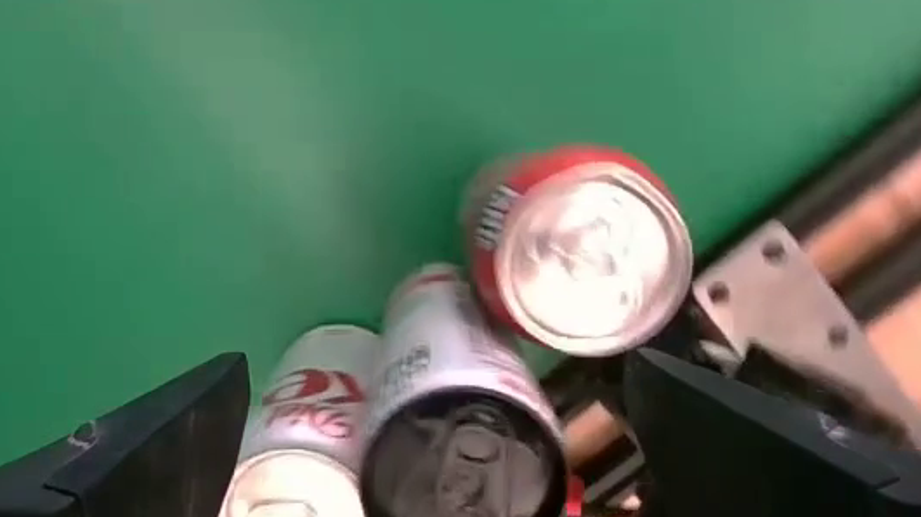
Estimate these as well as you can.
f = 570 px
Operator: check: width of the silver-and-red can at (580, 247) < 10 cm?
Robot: Yes
